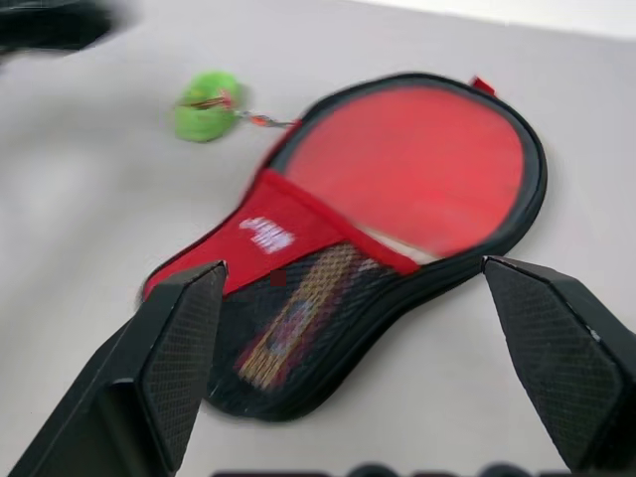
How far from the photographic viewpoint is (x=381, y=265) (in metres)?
0.226

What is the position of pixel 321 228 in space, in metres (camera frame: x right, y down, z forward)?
(0.006, -0.005, 0.242)

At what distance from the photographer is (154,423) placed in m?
0.062

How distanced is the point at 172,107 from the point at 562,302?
1.165 feet

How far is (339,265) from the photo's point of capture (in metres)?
0.229

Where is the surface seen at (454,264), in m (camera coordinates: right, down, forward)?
(0.085, 0.017, 0.234)

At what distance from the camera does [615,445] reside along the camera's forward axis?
0.202 ft

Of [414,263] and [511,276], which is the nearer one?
[511,276]

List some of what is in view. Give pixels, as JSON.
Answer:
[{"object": "table tennis paddle", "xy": [407, 165]}]

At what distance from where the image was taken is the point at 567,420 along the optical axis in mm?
70

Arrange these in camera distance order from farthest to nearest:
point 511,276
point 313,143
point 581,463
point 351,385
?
point 313,143
point 351,385
point 511,276
point 581,463

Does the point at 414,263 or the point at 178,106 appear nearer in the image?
the point at 414,263

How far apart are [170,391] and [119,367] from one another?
0.011 metres

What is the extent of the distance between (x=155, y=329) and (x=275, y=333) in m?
0.154

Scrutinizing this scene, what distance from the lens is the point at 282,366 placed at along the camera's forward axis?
206 mm

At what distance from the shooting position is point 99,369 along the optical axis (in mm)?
61

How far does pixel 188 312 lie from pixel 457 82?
0.322 meters

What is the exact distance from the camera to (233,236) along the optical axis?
0.815 ft
